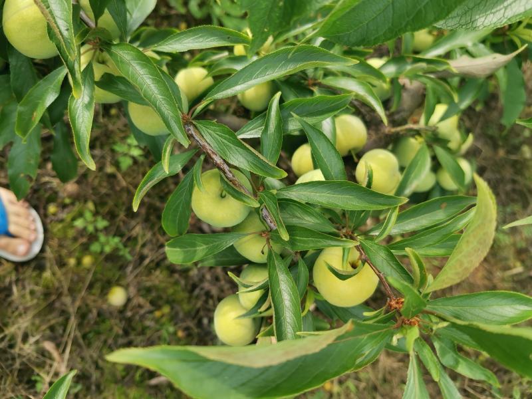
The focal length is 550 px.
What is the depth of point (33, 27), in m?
0.356
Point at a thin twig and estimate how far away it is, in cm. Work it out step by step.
Position in the image: (225, 169)
Opposite edges: (185, 122), (276, 227)
Apparent span = sqrt((276 - 185)**2 + (227 - 122)**2) = 139 px
Real span ~ 9.9 cm
Distance from the camera = focal length * real span / apparent span = 550 * 9.9 / 139 = 39.2 cm
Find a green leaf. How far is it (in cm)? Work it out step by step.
Position in the image: (276, 68)
Opposite edges: (207, 95), (353, 60)
Apparent span = sqrt((353 - 207)**2 + (95 - 60)**2) = 150 px
Real span ~ 10.0 cm
Distance from the camera = focal length * real span / apparent span = 550 * 10.0 / 150 = 36.7 cm
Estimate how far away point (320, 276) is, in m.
0.426
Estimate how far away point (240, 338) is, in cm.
47.7
